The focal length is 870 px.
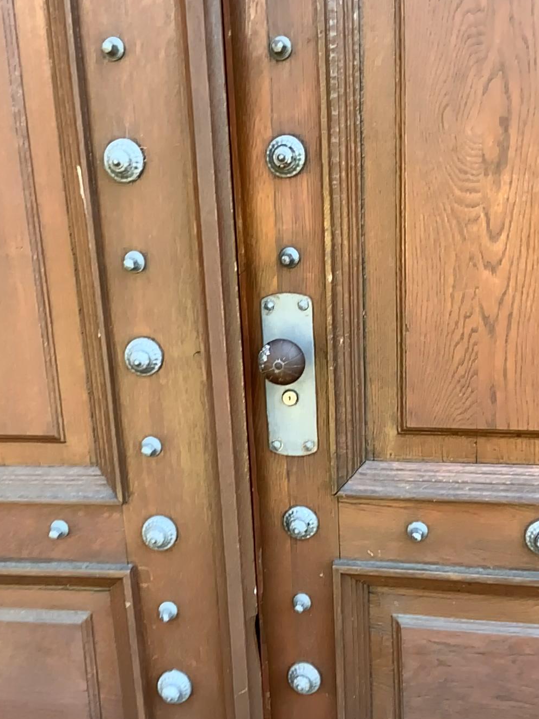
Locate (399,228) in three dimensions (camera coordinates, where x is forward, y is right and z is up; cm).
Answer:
(134, 20, 20)

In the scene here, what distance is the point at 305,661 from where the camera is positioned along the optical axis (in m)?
1.54

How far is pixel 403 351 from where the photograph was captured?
138 cm

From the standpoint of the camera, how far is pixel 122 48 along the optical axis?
50.4 inches

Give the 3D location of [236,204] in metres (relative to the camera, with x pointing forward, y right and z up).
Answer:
(1.34, -0.05, 0.24)

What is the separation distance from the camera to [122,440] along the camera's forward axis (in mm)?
1440

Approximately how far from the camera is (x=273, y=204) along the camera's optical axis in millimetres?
1363

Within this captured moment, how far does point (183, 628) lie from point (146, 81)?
2.95 ft

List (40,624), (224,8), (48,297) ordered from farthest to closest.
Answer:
(40,624) → (48,297) → (224,8)

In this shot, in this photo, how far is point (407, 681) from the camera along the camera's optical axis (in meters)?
1.51

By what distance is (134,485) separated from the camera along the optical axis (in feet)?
4.76

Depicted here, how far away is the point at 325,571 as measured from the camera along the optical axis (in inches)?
58.5

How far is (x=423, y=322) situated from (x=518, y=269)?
16 cm

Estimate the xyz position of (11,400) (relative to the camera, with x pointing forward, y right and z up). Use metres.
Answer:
(1.46, -0.43, -0.07)

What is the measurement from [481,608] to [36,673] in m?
0.81

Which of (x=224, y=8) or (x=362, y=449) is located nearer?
(x=224, y=8)

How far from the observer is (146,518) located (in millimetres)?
1456

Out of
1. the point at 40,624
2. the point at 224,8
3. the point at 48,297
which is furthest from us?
the point at 40,624

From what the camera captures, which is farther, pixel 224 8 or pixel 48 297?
pixel 48 297

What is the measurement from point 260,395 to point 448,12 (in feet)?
2.11

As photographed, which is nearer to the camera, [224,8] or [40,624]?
[224,8]

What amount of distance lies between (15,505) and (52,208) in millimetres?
517

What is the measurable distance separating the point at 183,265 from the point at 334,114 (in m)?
0.32
